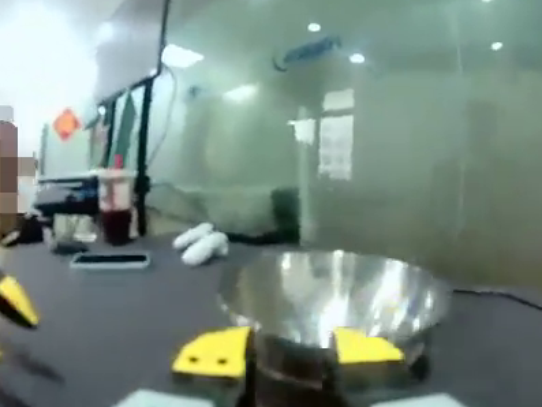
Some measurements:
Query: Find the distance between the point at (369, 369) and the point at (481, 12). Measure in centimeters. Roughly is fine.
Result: Approximately 66 centimeters
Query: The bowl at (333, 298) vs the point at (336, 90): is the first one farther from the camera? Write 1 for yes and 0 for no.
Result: 0
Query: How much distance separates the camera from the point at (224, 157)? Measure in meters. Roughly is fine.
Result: Approximately 1.00 meters
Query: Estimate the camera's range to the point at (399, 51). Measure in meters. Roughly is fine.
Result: Approximately 0.52 meters
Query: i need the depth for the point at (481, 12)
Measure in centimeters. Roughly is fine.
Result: Approximately 37 centimeters
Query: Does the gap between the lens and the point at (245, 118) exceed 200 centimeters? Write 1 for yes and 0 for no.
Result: 0
